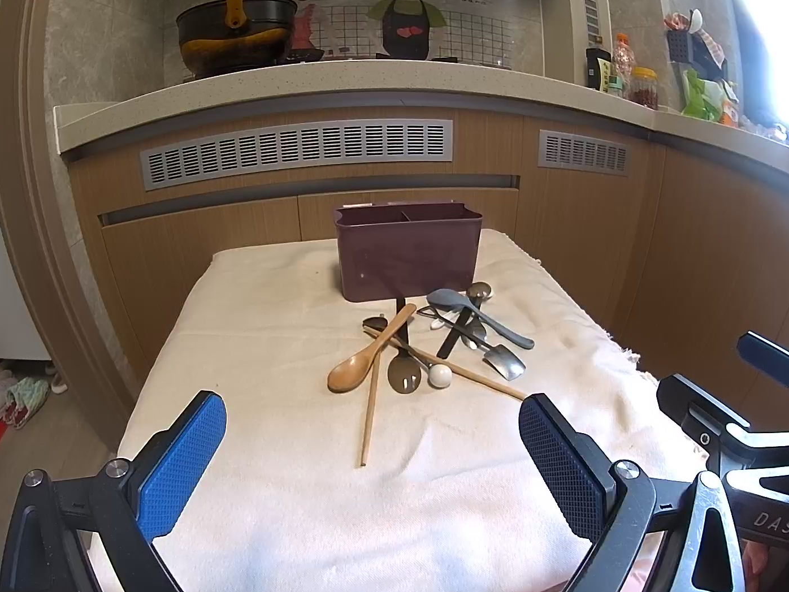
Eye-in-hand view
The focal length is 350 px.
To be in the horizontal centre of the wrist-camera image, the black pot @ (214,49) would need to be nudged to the right.
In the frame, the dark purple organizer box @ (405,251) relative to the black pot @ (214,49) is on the right.
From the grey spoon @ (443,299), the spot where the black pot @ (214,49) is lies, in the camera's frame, 0.439 m left, 0.547 m up and 0.150 m forward.
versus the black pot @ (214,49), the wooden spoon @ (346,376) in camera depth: closer
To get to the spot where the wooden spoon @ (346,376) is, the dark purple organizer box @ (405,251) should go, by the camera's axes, 0.065 m left, 0.128 m down and 0.109 m back.
